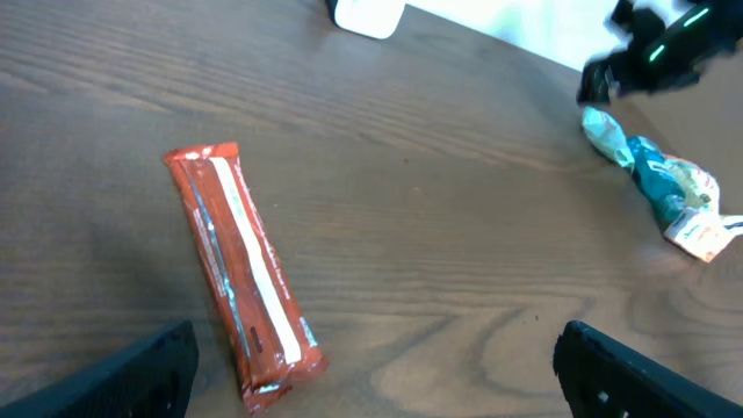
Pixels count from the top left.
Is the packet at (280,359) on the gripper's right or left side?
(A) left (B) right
A
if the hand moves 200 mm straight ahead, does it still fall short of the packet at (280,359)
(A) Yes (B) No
B
